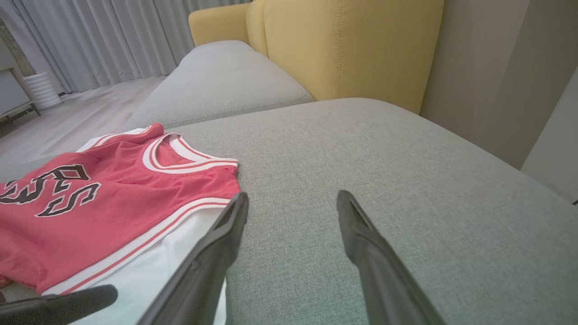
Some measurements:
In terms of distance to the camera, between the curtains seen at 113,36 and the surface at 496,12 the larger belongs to the curtains seen at 113,36.
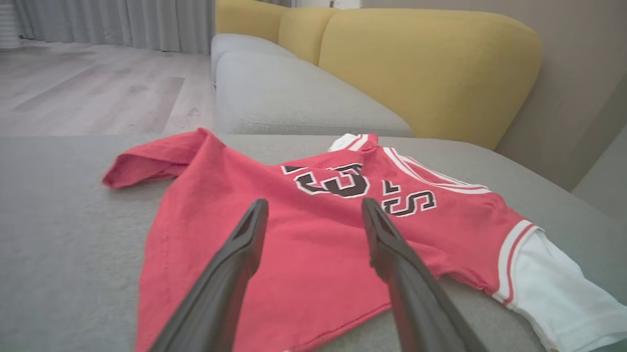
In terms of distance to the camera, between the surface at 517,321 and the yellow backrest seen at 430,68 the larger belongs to the yellow backrest seen at 430,68.
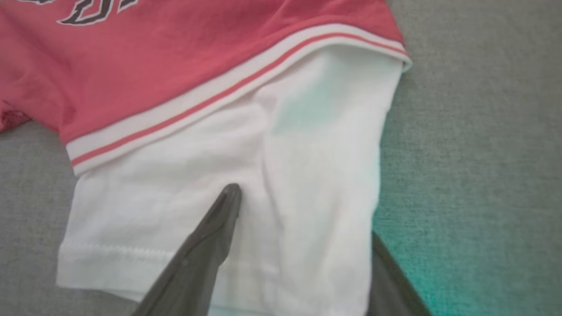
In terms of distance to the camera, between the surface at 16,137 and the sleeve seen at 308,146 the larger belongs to the surface at 16,137.
